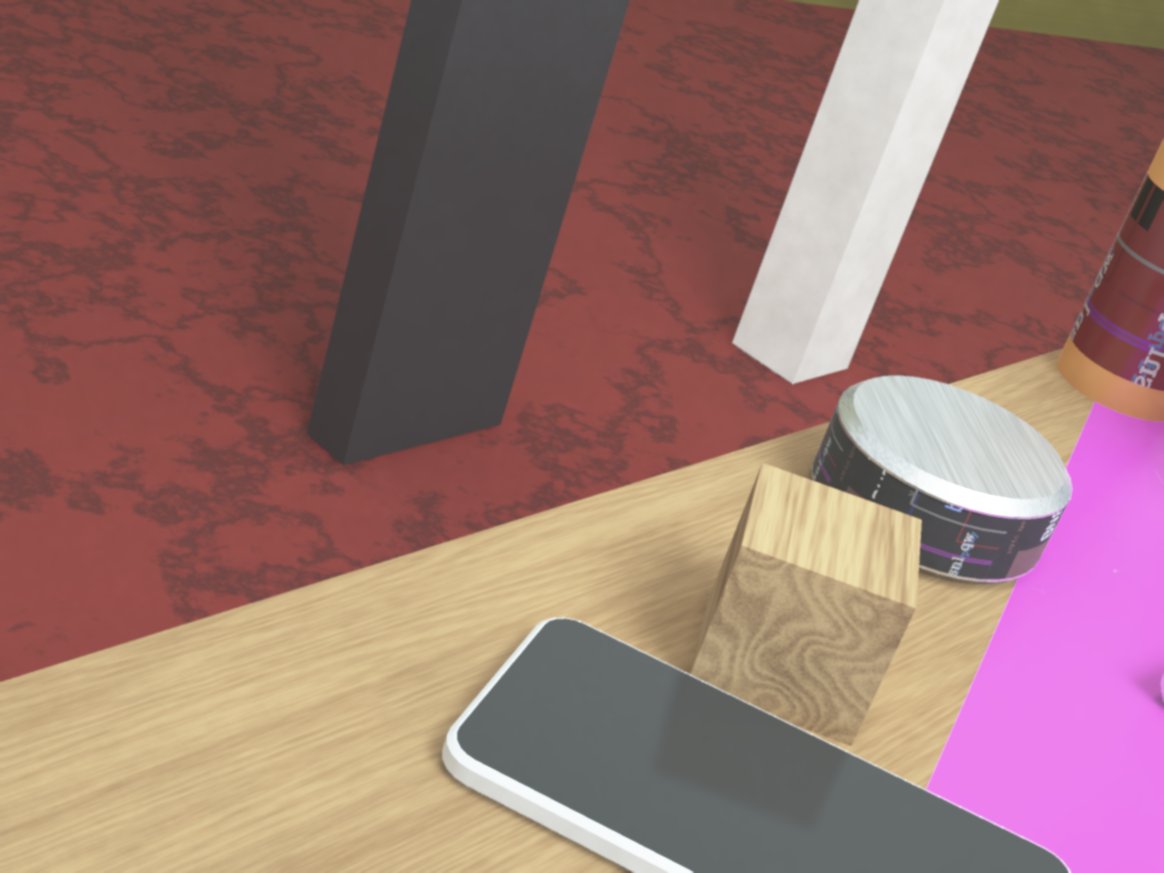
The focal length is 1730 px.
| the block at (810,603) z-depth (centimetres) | 47 |
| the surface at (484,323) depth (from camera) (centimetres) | 188 |
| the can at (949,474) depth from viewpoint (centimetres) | 57 |
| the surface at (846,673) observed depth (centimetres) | 48 |
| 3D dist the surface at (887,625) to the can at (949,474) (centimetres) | 11 |
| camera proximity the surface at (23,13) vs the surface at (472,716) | surface at (472,716) |
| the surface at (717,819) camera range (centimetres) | 43 |
